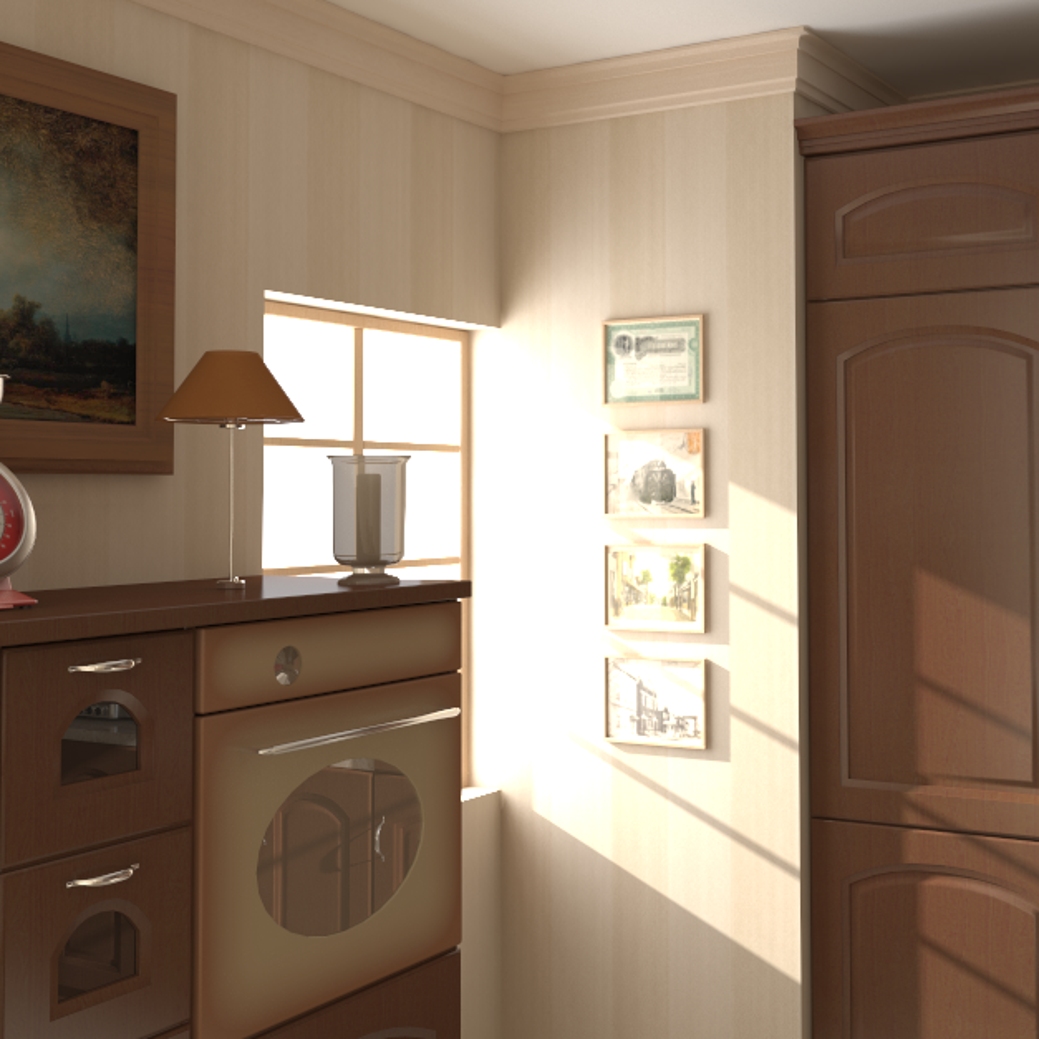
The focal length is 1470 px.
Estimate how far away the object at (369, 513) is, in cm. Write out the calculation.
Endpoints: (370, 455), (370, 588)
Real span ≈ 23.0 cm
Span in the image = 588 - 455 = 133 px
Distance = focal length · real span / span in the image = 1470 · 23.0 / 133 = 254.2 cm
